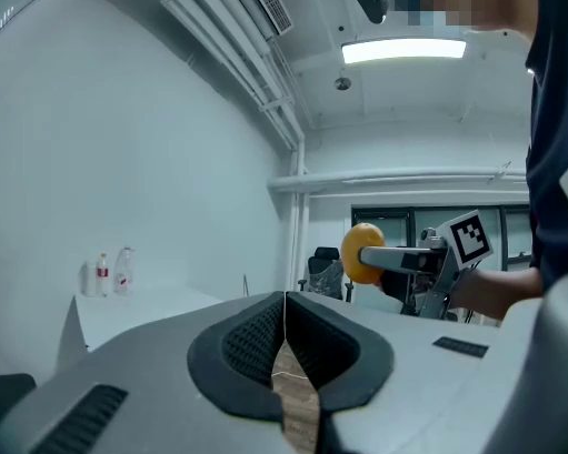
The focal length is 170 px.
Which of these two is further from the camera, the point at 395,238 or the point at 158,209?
the point at 395,238

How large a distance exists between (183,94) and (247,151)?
0.991 meters

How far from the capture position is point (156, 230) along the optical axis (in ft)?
3.432

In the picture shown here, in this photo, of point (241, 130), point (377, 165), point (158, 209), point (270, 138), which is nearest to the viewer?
point (158, 209)

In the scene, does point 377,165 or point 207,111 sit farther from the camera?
point 377,165

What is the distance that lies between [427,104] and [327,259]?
2.963 m

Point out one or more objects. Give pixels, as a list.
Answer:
- food (351, 254)

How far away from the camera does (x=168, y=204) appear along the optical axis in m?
1.122

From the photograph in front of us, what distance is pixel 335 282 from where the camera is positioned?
2166 mm

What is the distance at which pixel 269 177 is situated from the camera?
2443mm

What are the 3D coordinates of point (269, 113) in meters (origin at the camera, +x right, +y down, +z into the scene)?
(-0.184, -1.417, 1.816)

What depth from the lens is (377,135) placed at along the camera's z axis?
2175 mm

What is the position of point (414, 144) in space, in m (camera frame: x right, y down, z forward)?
(1.974, -1.198, 1.964)

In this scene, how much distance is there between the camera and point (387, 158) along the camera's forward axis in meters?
2.092

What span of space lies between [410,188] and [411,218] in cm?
46.0

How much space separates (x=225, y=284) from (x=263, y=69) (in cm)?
225.3

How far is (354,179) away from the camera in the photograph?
192.0 cm

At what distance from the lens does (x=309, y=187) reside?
7.407ft
